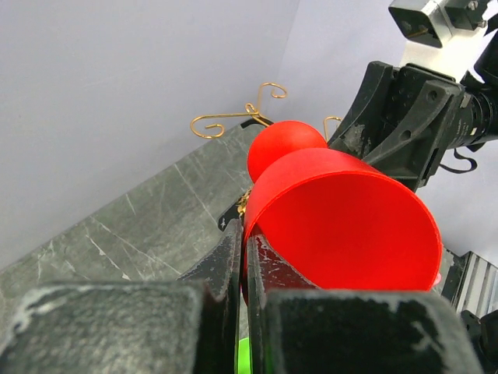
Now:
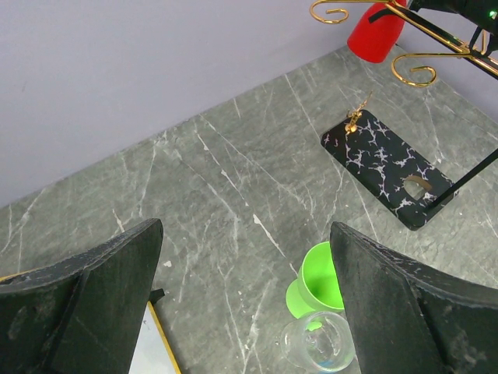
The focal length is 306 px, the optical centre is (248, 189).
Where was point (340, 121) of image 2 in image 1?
[232, 203]
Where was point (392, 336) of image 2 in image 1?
on the gripper
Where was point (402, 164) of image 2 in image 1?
hidden
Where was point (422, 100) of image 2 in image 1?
hidden
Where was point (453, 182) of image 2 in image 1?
hidden
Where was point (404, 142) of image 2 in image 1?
hidden
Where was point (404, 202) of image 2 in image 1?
hidden
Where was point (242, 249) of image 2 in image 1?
hidden
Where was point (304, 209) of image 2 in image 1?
hidden
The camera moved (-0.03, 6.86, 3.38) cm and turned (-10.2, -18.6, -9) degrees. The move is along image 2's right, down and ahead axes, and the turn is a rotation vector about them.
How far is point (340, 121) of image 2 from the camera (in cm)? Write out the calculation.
Same point in image 1: (232, 203)
Lens distortion: small
Corrected for the turn = (232, 203) rotated by (10.2, 18.6, 9) degrees = (336, 153)
Disparity in y = 153 − 121 = 32 px
Pixels from centre = 153 − 189 = -36 px
Depth = (focal length × move down − pixels from centre × move ahead) / disparity = (306 × 6.86 − (-36) × 3.38) / 32 = (2099.16 − (-121.68)) / 32 = 2220.84 / 32 = 69.4 cm
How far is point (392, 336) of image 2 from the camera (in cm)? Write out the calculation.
Same point in image 1: it moves with the camera, so can't triangulate
Depth ≈ 8.3 cm
